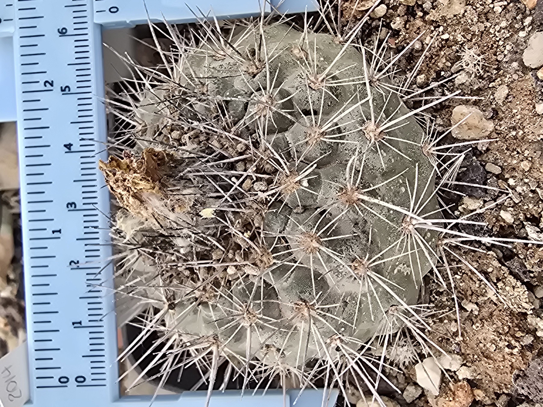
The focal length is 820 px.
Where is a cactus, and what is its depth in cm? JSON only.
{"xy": [277, 205], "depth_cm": 14.1}
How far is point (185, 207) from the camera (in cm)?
14.0
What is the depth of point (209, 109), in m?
0.15
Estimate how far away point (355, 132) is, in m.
0.14
